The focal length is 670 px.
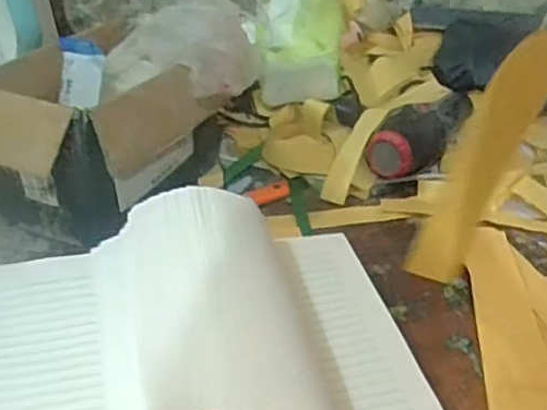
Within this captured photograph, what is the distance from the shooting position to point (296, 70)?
880 millimetres

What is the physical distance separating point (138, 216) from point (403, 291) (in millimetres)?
279

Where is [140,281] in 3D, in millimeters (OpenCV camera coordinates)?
(-106, 62, 549)

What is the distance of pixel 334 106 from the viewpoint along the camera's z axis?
0.907m

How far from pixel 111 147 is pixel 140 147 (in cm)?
4.2

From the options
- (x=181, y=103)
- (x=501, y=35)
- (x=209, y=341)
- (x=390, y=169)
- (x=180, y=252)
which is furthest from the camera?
(x=501, y=35)

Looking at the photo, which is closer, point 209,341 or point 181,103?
point 209,341

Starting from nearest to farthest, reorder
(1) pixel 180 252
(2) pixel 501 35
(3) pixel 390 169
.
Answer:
(1) pixel 180 252 < (3) pixel 390 169 < (2) pixel 501 35

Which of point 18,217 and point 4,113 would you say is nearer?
point 4,113

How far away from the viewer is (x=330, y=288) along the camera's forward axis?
1.977 ft

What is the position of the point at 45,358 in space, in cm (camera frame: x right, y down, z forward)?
(-16.6, 11.2, 50.4)

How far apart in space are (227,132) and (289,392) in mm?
521

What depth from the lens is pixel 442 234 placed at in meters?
0.485

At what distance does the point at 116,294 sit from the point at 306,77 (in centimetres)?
44.8

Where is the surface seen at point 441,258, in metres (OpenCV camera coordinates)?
(0.124, 0.040, 0.491)

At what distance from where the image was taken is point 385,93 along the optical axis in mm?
965

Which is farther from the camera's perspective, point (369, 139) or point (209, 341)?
point (369, 139)

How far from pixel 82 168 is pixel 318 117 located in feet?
1.108

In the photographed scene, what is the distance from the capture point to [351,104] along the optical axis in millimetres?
919

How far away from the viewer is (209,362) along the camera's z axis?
455 millimetres

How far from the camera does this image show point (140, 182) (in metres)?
0.712

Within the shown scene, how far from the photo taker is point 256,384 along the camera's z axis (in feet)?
1.462

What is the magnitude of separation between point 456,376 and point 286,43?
0.484m
